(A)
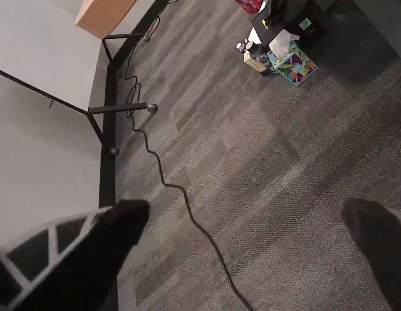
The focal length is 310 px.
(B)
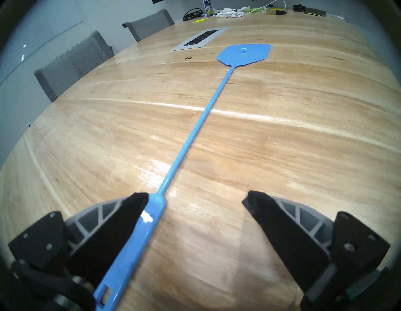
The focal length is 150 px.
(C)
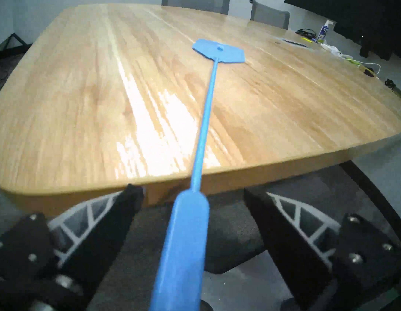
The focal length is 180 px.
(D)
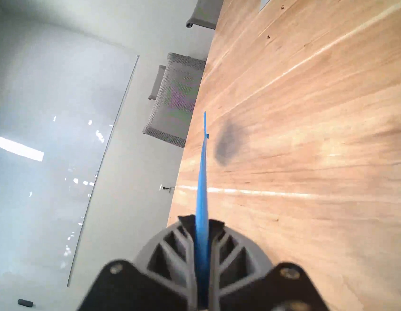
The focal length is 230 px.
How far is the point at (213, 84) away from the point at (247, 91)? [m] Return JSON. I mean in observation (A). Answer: {"result_m": 0.30}
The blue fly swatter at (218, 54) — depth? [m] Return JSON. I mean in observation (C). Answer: {"result_m": 0.32}
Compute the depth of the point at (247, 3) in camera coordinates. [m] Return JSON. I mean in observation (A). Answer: {"result_m": 1.47}
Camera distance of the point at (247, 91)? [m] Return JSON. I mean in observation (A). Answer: {"result_m": 1.32}
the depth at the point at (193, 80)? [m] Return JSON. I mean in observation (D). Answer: {"result_m": 1.19}
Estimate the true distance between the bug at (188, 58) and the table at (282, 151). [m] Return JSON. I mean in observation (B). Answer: {"result_m": 0.34}
